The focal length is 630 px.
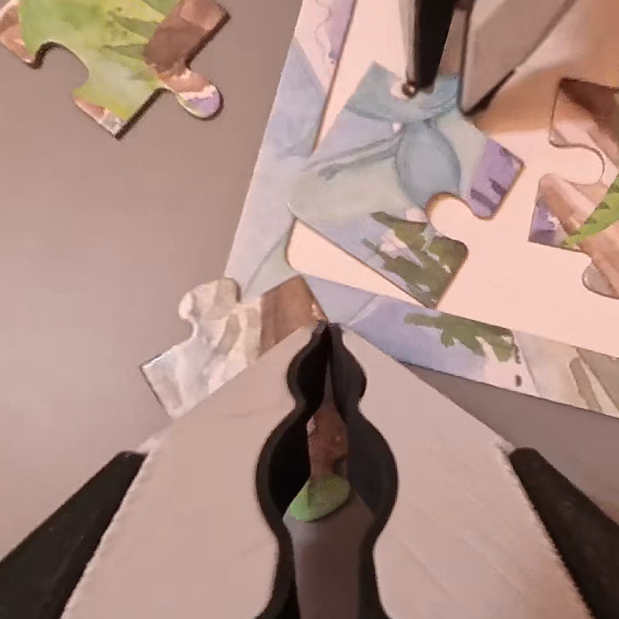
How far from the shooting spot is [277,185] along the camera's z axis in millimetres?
168

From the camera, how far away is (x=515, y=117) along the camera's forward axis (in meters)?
0.169

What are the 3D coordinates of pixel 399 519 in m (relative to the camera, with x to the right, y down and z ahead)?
(0.012, 0.028, 0.079)

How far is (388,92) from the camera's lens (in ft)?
0.565

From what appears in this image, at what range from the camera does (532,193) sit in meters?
0.164

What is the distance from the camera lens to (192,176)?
0.170 metres

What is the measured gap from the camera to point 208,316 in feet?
0.526

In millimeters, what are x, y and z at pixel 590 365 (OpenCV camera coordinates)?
(71, 15, 153)

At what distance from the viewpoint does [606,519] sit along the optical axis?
7.8cm

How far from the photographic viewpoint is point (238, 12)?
180 mm

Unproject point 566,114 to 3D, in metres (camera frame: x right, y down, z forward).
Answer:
(0.068, -0.049, 0.168)

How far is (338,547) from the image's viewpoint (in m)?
0.146
